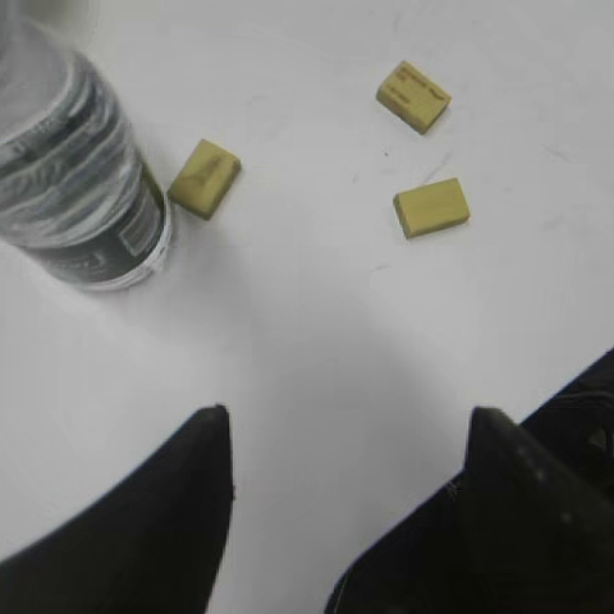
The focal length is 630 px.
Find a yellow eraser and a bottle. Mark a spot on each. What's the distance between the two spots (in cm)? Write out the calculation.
Yellow eraser: at (408, 95), depth ≈ 30.5 cm
Bottle: at (31, 150), depth ≈ 16.4 cm
Gap across the image ≈ 12.7 cm
Depth gap = 30.5 − 16.4 = 14.1 cm
Total distance = √(gap across the image² + depth gap²) = √(12.7² + 14.1²) = 19.0 cm
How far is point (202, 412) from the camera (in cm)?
11.4
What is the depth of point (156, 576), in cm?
7.8
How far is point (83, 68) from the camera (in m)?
0.177
